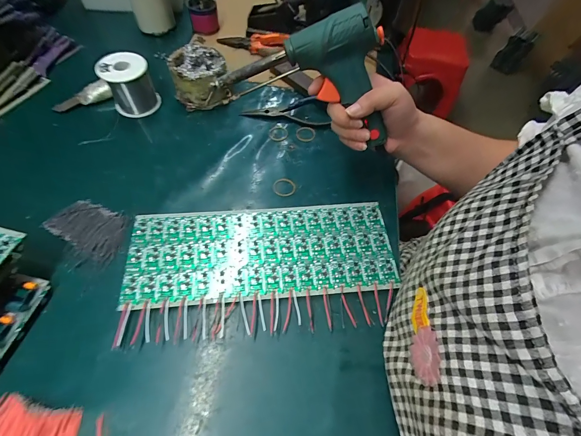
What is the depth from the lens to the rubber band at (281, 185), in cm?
39.9
